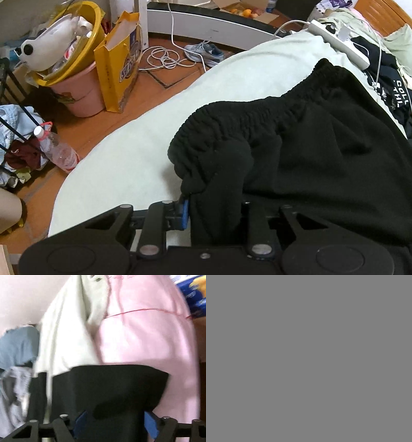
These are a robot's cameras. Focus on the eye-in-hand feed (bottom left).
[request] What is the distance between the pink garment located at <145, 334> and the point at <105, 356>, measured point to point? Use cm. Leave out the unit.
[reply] 6.8
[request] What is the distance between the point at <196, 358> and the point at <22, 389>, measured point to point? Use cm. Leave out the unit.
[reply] 71.2
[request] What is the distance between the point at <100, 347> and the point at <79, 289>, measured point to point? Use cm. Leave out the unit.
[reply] 16.8
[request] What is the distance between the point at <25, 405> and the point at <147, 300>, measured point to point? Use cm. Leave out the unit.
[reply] 66.6
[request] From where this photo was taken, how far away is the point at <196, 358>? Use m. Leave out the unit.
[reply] 0.197
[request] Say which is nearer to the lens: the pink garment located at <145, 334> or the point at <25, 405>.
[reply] pink garment located at <145, 334>
